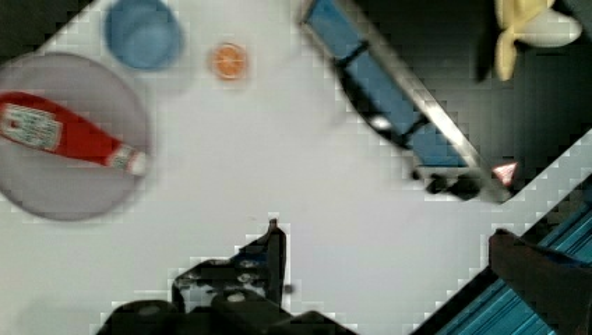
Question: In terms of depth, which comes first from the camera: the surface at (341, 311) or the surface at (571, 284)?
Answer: the surface at (571, 284)

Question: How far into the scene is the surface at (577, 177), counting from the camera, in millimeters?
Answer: around 603 mm

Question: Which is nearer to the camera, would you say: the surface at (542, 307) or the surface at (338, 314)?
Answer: the surface at (542, 307)

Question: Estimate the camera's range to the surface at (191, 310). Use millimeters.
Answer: around 105 mm

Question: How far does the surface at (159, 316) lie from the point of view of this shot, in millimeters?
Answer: around 94 mm

